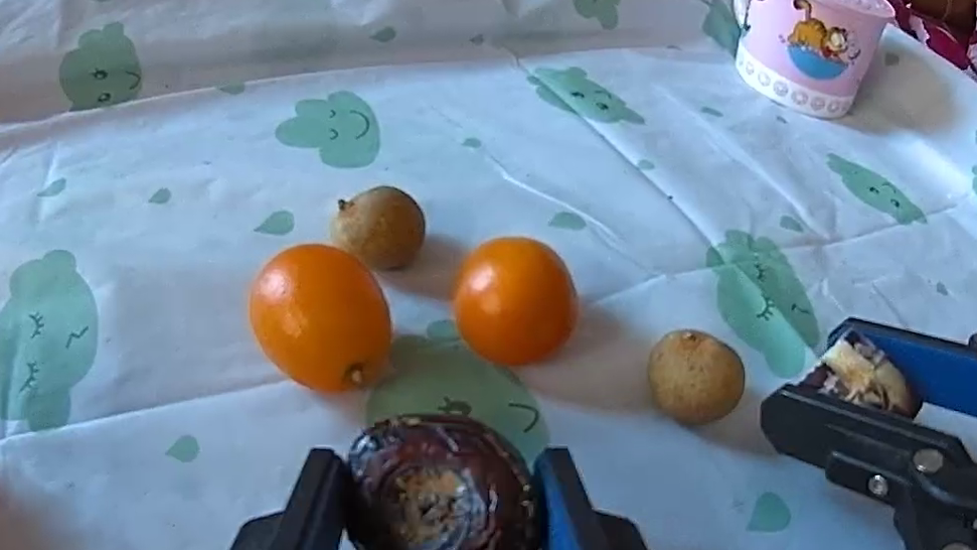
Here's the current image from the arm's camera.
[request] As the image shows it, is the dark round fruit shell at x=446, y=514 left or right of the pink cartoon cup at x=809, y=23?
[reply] Left
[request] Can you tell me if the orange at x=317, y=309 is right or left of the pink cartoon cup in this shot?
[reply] Left
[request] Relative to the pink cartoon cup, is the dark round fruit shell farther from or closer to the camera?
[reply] Closer
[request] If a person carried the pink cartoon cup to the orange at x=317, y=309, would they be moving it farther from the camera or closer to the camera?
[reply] Closer
